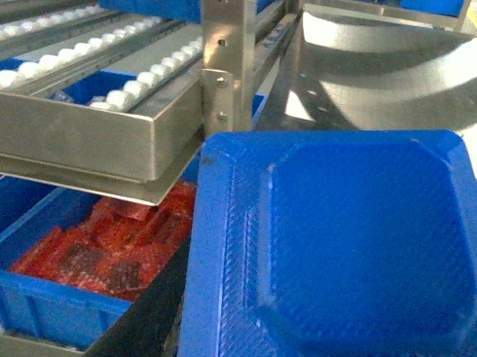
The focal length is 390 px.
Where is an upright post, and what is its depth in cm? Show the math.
Pixel: (226, 7)
Edge pixels: (202, 13), (255, 13)
Span in the image = 255 − 202 = 53 px
Physical span ≈ 5.9 cm
Depth = focal length × physical span ÷ span in the image = 390 × 5.9 ÷ 53 = 43.4 cm
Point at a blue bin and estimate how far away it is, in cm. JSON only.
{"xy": [36, 303], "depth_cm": 65.0}
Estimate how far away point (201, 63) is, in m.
0.499
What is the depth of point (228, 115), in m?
0.490
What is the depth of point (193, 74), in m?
0.466
